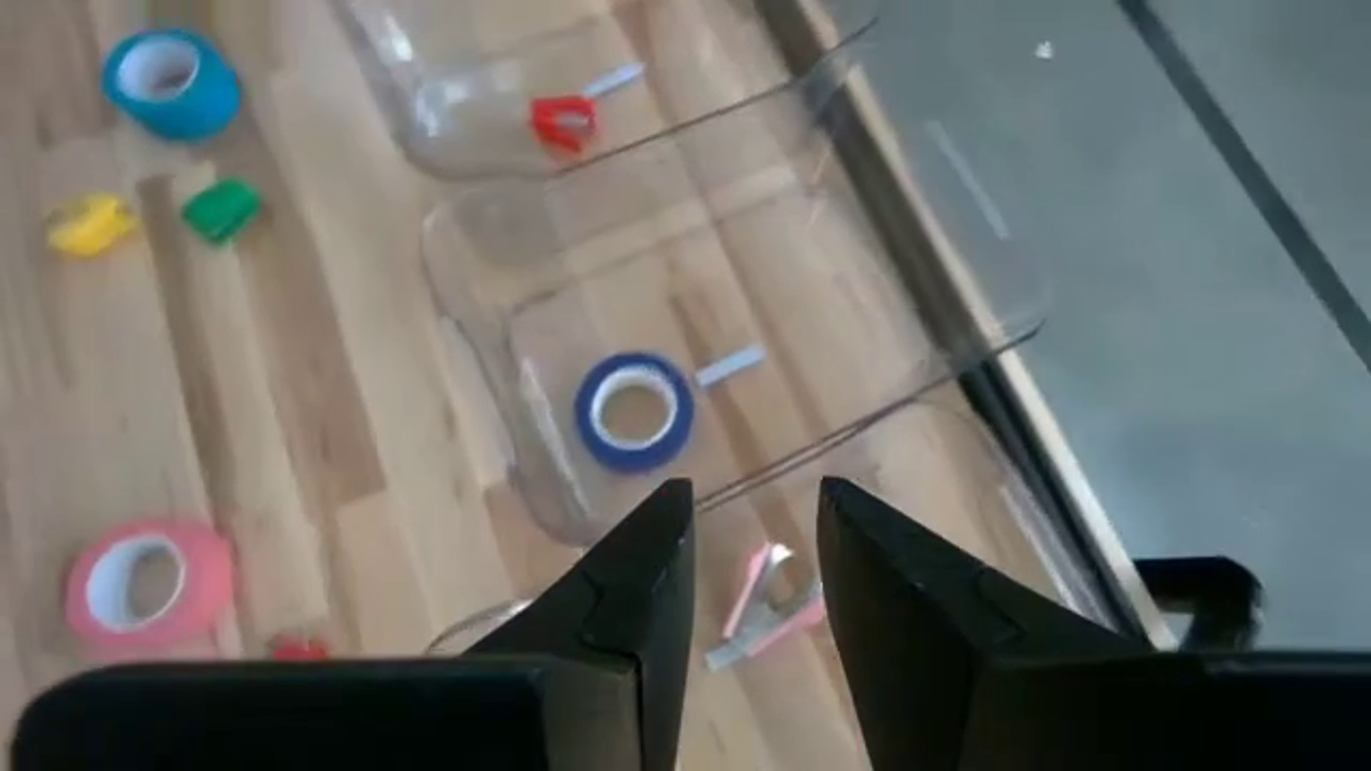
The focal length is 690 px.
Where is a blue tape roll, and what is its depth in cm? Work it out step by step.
Location: (168, 78)
Edge pixels: (137, 120), (211, 46)
Size in the image = √((211 − 137)² + (120 − 46)²) = 105 px
True size ≈ 6.1 cm
Depth = focal length × true size ÷ size in the image = 690 × 6.1 ÷ 105 = 40.1 cm
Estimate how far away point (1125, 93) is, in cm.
158.1
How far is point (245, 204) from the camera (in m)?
0.396
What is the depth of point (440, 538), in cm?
36.4
